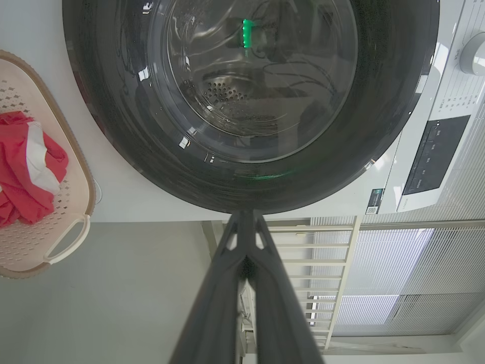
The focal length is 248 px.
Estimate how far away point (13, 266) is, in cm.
35.3
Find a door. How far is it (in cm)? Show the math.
Pixel: (377, 101)
Endpoints: (89, 107), (411, 107)
Size in pixels = 411 - 89 = 322 px
True size ≈ 47.2 cm
Depth = focal length · true size / size in pixels = 248 · 47.2 / 322 = 36.4 cm
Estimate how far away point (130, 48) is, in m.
0.336
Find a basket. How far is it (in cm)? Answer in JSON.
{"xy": [73, 161], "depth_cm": 45.7}
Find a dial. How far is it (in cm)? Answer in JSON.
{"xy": [478, 52], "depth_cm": 32.8}
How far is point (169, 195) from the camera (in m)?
0.520
